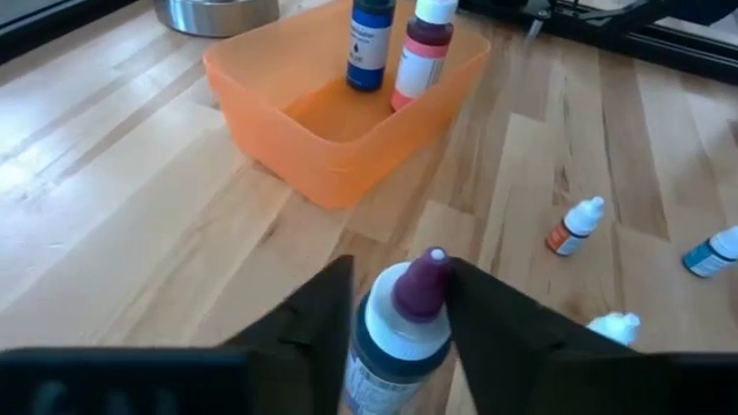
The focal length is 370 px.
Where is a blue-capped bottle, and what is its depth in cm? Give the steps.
Pixel: (375, 46)
Opposite edges: (350, 43), (388, 46)
Span in pixels = sqrt((388 - 350)^2 + (46 - 43)^2) = 38 px
True span ≈ 3.3 cm
Depth = focal length * true span / span in pixels = 370 * 3.3 / 38 = 32.1 cm
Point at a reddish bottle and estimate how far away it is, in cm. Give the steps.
Pixel: (429, 24)
Opposite edges: (403, 50), (444, 59)
Span in pixels = sqrt((444 - 403)^2 + (59 - 50)^2) = 42 px
True span ≈ 3.4 cm
Depth = focal length * true span / span in pixels = 370 * 3.4 / 42 = 30.0 cm
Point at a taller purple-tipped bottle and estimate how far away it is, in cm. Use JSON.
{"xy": [400, 339], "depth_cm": 11.2}
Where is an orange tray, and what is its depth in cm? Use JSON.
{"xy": [283, 70], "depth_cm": 30.6}
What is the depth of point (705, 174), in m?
0.340
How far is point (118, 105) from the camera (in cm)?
30.3
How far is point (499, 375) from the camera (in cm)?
7.3
